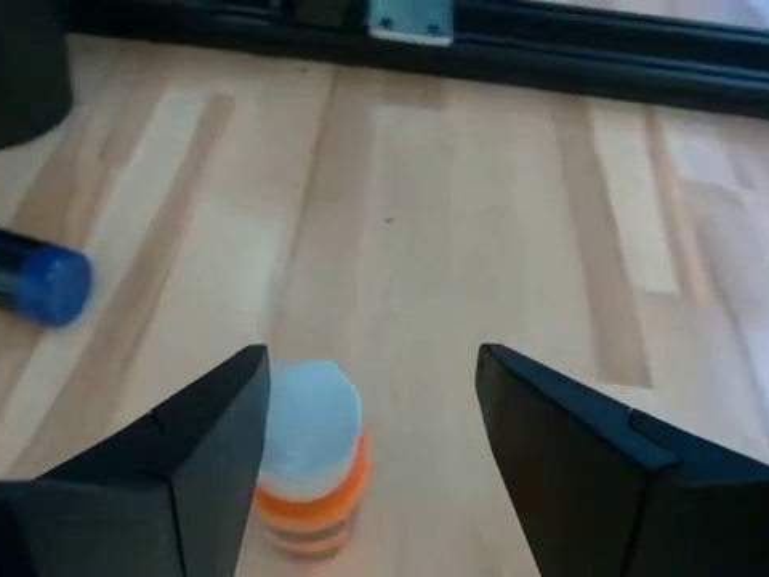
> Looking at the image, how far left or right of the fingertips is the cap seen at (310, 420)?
Left by 16 mm
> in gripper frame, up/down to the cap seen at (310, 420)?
Down by 7 mm
